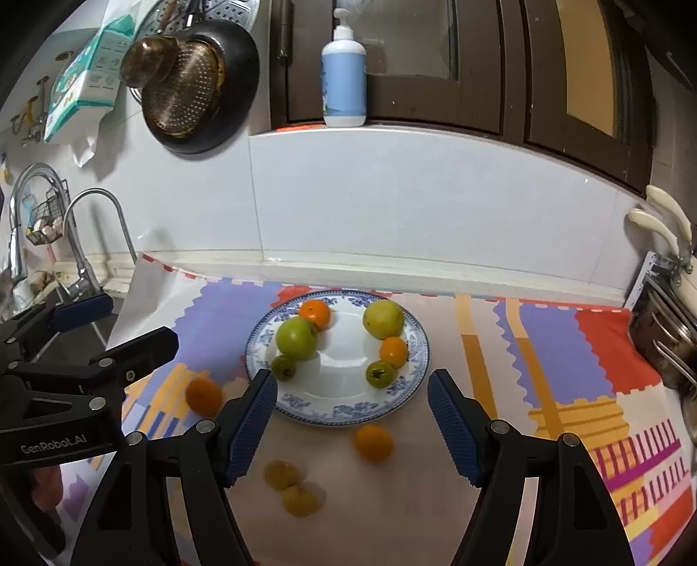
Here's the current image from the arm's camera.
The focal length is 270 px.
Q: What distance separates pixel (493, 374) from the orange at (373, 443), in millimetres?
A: 173 millimetres.
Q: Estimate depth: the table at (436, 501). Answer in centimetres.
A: 16.9 centimetres.
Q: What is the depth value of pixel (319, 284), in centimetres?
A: 41.2 centimetres.
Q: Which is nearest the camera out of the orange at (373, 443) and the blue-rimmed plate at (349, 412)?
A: The orange.
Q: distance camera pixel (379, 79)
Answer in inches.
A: 11.5 inches.
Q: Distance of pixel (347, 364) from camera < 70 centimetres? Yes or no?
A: Yes.
